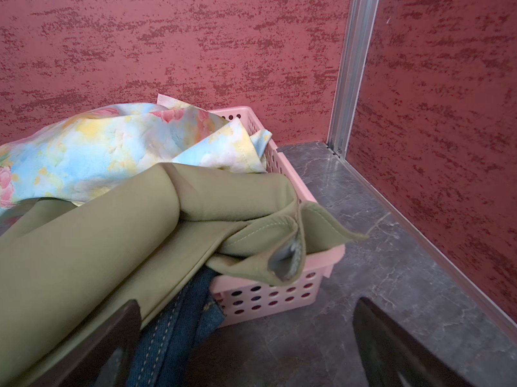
how much further does the gripper need to advance to be level with the pink basket at (248, 300) Answer: Approx. 5.5 centimeters.
Find the left/right offset of the pink basket at (248, 300) relative to the tips of the gripper. Answer: Right 0.6 centimeters.
